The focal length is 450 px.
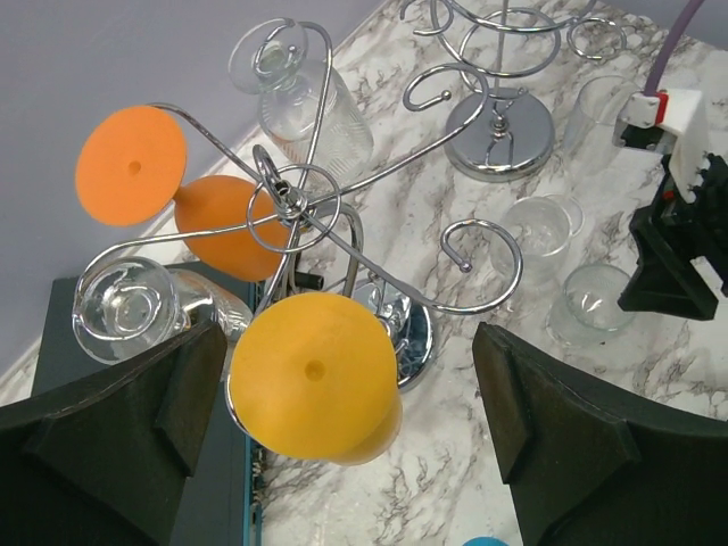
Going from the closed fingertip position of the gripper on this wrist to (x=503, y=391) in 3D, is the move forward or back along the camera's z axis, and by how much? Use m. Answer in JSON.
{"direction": "back", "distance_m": 0.025}

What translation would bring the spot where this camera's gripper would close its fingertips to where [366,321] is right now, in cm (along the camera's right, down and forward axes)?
(0.6, 0.1, 5.9)

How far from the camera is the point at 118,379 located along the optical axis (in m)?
0.094

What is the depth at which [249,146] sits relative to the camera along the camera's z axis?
0.689 m

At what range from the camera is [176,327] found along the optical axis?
0.786 feet

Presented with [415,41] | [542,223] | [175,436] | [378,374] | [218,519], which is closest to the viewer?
[175,436]

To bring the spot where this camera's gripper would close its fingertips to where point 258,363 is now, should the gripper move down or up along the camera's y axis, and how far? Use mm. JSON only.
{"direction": "down", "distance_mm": 20}

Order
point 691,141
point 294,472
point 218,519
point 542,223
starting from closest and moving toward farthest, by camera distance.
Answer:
point 691,141
point 542,223
point 218,519
point 294,472

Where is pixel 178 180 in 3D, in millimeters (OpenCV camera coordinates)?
(-108, -56, 253)

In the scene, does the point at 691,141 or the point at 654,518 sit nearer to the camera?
the point at 654,518

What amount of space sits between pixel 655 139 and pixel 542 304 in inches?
10.49

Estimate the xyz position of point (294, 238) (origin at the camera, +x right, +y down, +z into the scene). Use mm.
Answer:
(-41, -23, 251)

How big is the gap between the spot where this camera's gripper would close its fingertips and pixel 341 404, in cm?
5.9

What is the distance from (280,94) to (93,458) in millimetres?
265

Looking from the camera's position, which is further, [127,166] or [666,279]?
[666,279]

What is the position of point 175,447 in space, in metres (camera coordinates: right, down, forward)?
(-0.050, 0.044, 0.115)

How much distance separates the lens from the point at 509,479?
12.0 cm

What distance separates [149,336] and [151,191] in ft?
0.282

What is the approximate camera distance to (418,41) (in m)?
0.706

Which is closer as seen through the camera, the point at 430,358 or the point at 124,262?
the point at 124,262

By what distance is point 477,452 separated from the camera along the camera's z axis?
0.487 meters

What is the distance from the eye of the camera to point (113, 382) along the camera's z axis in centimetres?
9.2

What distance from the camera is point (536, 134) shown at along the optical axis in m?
0.590

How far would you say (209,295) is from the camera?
0.277 m

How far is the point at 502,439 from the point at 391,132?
58.7 cm

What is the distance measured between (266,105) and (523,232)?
23.7 centimetres

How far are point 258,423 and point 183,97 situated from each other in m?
0.539
